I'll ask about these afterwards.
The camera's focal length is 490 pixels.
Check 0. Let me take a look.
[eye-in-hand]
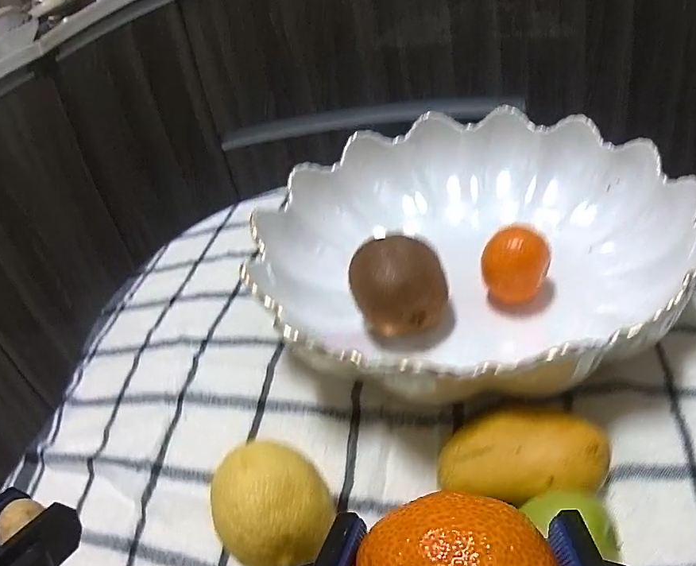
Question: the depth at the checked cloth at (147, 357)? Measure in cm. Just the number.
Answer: 35.1

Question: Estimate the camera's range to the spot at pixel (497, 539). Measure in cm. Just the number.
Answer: 8.4

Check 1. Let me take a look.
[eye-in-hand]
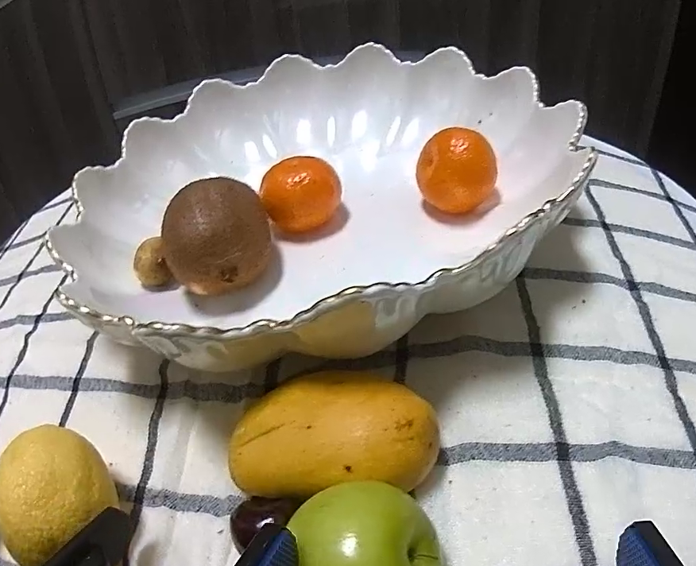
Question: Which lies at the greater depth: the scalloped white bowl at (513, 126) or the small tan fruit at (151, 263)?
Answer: scalloped white bowl

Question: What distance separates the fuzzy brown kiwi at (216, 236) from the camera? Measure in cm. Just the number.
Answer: 22.3

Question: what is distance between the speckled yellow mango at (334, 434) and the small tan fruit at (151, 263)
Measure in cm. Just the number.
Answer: 15.0

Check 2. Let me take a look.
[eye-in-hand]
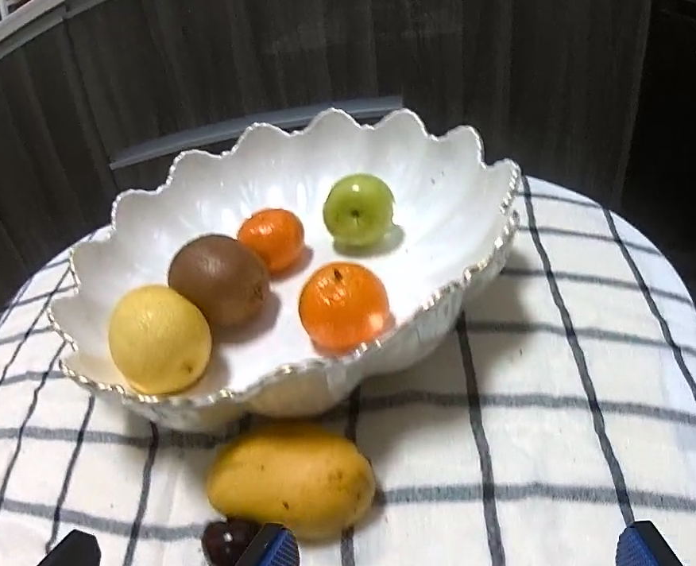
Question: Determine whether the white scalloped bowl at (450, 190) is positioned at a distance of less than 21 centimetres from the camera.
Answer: No

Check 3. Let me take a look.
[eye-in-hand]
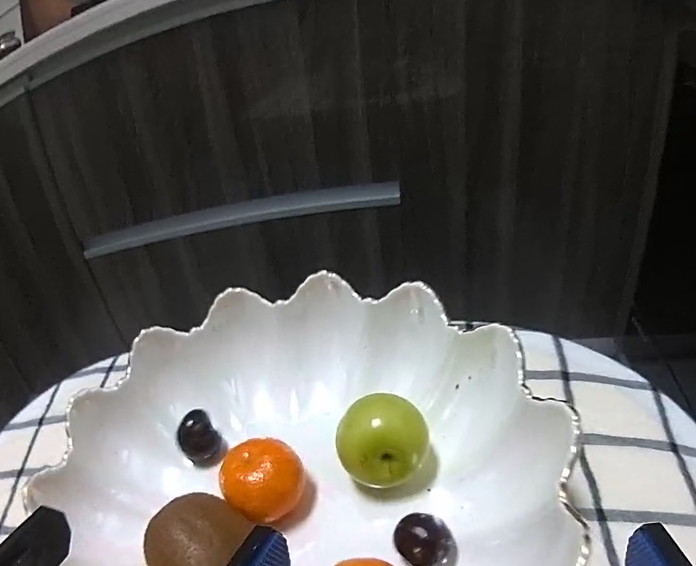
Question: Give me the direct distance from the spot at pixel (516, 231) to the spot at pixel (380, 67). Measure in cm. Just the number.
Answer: 34.4

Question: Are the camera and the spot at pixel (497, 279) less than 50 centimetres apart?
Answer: No

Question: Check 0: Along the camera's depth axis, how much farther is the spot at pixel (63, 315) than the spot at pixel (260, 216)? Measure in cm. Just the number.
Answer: 66.9

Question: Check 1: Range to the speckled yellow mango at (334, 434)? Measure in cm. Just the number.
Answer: 15.0

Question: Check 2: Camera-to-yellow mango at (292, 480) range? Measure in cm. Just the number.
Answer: 17.7

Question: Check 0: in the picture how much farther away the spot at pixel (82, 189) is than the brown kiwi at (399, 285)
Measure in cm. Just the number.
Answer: 78.8

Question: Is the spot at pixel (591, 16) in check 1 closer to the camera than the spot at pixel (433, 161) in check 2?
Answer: No

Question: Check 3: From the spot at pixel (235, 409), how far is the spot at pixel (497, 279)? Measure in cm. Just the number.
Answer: 61.8

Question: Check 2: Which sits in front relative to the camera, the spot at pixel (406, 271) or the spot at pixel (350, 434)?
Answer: spot at pixel (350, 434)

